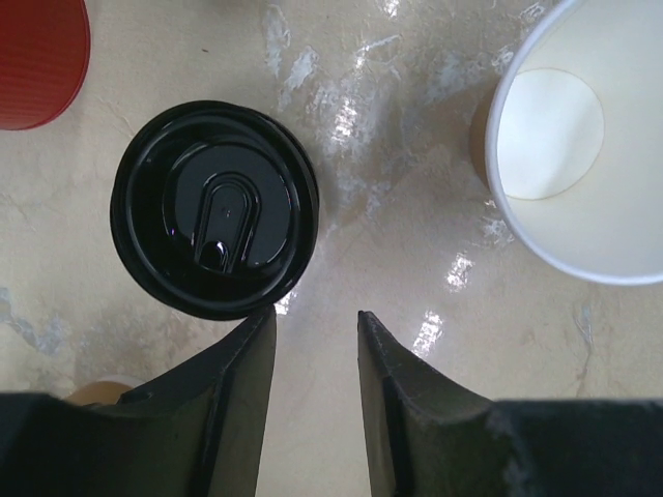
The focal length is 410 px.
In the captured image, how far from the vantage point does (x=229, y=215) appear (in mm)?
181

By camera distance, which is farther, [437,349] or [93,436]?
[437,349]

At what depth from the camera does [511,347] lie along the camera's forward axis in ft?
0.754

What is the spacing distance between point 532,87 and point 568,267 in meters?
0.110

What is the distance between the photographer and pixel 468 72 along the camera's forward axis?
0.638ft

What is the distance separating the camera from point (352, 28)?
19.4cm

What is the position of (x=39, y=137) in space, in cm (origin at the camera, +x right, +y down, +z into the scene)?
(-16.8, -6.5, 22.5)

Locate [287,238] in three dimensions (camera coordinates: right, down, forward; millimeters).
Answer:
(-22, -6, 179)

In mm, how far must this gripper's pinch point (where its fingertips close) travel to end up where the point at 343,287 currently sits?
83

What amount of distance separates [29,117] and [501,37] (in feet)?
0.789

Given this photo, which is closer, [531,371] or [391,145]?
[391,145]

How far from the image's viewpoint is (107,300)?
0.815 feet

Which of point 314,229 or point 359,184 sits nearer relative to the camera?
point 314,229

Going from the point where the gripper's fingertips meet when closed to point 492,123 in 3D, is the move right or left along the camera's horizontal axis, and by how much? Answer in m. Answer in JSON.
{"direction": "right", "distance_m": 0.052}

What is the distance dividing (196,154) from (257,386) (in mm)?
111

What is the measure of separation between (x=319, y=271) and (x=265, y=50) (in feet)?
0.390

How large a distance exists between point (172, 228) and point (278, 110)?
0.080 meters

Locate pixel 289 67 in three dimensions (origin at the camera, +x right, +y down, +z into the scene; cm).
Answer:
(-2.4, -9.3, 20.2)

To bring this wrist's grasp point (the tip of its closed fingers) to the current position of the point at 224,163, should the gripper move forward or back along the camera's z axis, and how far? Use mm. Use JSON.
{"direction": "forward", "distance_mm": 28}

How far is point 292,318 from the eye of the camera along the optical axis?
0.784ft

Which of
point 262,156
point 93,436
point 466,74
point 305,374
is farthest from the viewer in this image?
point 305,374

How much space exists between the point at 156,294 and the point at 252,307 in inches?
1.83

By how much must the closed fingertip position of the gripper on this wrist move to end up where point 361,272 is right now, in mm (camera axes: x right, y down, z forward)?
(21, -13, 79)

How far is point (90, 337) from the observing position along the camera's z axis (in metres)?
0.257

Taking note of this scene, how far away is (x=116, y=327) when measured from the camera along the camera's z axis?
25.3cm

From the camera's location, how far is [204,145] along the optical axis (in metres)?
0.173

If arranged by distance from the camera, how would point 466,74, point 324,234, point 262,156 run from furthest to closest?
point 324,234 > point 466,74 > point 262,156
